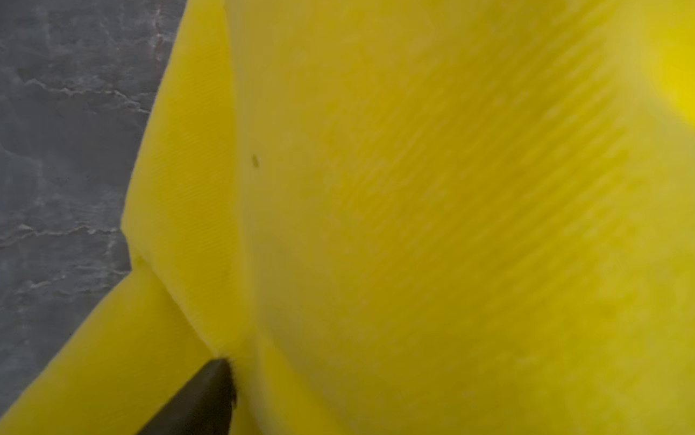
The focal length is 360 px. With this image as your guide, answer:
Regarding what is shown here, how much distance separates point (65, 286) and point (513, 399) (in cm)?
15.5

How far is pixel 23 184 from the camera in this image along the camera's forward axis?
13.8cm

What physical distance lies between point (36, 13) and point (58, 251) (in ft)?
0.275

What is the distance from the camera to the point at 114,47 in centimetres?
13.7

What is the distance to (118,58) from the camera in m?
0.138

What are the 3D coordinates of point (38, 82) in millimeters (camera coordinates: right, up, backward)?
(-116, 48, -136)

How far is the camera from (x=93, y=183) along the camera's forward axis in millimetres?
141

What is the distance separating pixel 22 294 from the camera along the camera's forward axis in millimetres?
141

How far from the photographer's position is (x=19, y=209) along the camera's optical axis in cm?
13.9

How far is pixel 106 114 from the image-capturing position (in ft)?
0.456

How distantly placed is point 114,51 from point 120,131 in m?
0.029

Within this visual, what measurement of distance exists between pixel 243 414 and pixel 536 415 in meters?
0.070

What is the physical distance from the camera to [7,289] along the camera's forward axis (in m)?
0.140

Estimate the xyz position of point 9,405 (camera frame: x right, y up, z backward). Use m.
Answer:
(-0.122, -0.062, -0.144)

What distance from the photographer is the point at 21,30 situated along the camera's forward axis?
0.437 ft

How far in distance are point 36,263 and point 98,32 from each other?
84mm

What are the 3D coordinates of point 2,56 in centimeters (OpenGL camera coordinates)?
(-12.7, 5.6, -13.3)
